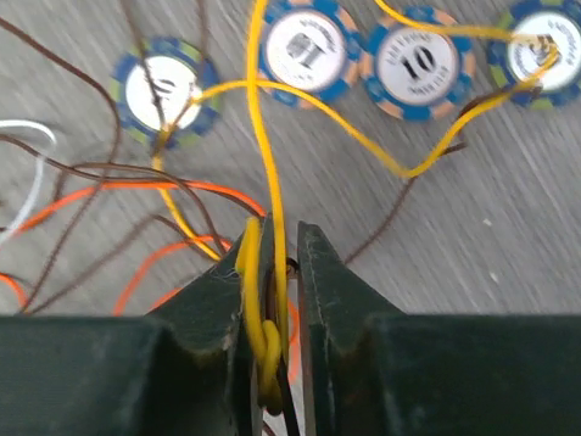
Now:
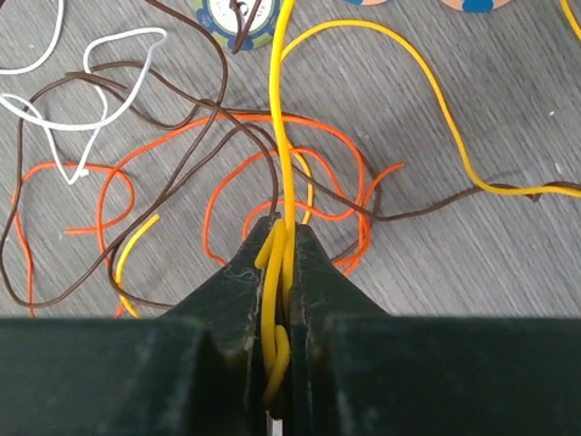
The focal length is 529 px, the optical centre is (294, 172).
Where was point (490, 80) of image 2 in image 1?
[427, 189]
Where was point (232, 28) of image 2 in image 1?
[152, 125]
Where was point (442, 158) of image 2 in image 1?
[379, 267]
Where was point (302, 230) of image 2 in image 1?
on the gripper
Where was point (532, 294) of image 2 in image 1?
hidden
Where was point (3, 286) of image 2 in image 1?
out of view
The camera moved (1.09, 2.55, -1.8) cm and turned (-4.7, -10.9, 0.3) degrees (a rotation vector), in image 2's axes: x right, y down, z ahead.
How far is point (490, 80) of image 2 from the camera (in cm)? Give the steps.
In image 1: (427, 189)
Lens distortion: small
Corrected for the turn = (427, 189) rotated by (4.7, 10.9, -0.3) degrees = (541, 144)
Parallax in y = 144 - 80 = 64 px
Pixels from centre = 144 - 172 = -28 px
Depth = (focal length * move down - pixels from centre * move ahead) / parallax = (529 * 2.55 - (-28) * (-1.8)) / 64 = (1348.95 - 50.4) / 64 = 1298.55 / 64 = 20.3 cm
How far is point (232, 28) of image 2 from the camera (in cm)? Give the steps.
In image 1: (152, 125)
Lens distortion: small
Corrected for the turn = (152, 125) rotated by (4.7, 10.9, -0.3) degrees = (255, 83)
Parallax in y = 83 - 28 = 55 px
Pixels from centre = 83 - 172 = -89 px
Depth = (focal length * move down - pixels from centre * move ahead) / parallax = (529 * 2.55 - (-89) * (-1.8)) / 55 = (1348.95 - 160.2) / 55 = 1188.75 / 55 = 21.6 cm
